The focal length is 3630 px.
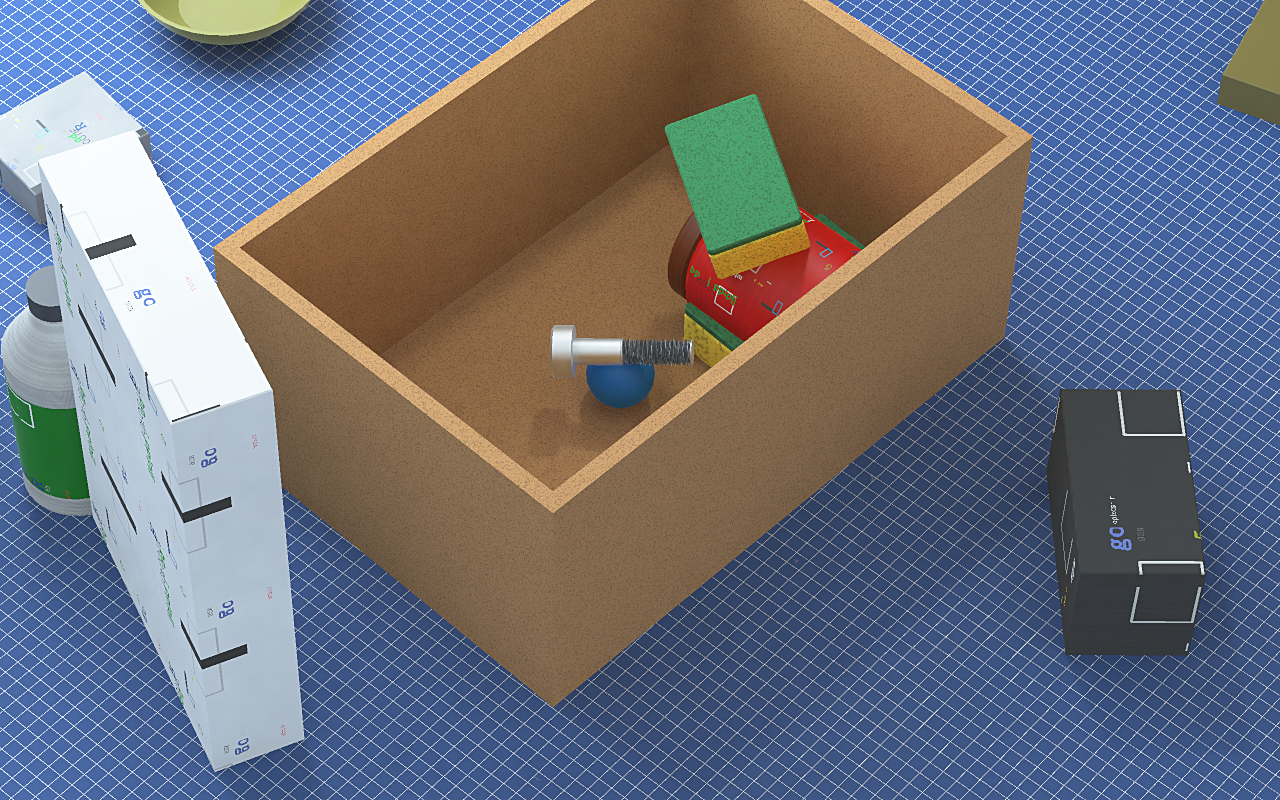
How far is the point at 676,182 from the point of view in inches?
87.87

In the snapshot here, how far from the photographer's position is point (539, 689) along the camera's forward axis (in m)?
1.978

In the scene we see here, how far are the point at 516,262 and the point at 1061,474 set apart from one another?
1.214 ft

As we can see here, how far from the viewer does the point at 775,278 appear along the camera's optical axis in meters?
2.070

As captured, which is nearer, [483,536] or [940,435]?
[483,536]

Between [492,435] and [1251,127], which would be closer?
[492,435]

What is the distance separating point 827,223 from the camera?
2.158m

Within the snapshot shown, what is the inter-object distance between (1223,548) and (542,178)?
0.457m

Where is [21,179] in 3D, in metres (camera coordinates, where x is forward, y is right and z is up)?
(2.190, -0.373, 0.133)

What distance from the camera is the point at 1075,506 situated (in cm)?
198.0

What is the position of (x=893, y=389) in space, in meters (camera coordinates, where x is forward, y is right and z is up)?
(2.081, 0.145, 0.006)

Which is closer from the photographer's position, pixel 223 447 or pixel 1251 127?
pixel 223 447

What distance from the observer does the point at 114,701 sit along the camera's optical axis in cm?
197.6

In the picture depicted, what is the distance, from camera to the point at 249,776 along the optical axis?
1.946 metres

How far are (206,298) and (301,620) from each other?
0.294 metres

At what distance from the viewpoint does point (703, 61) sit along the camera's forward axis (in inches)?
86.90

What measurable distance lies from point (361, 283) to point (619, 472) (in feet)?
0.880
